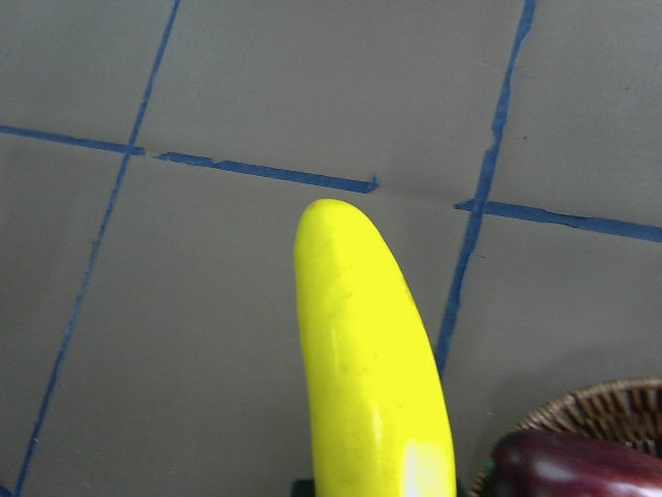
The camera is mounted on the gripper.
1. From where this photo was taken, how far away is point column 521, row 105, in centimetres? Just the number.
36.9
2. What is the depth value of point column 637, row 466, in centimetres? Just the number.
24.5
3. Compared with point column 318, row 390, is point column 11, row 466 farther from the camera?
yes
